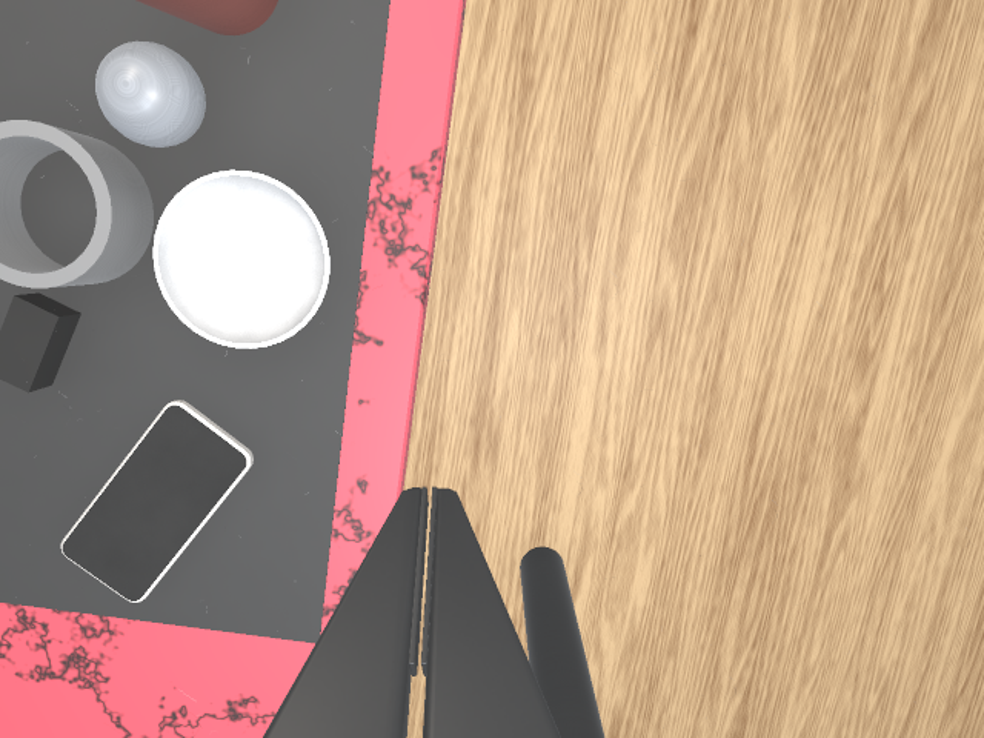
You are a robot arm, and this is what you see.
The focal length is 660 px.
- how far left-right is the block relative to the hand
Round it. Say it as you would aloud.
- left: twenty-seven centimetres
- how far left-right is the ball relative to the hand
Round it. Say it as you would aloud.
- left: seventeen centimetres
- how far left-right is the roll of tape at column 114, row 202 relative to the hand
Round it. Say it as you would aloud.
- left: twenty centimetres
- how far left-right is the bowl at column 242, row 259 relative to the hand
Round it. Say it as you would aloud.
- left: fifteen centimetres
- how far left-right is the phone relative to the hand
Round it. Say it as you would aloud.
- left: twenty-one centimetres
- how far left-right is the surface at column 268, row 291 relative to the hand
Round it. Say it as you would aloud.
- left: thirteen centimetres
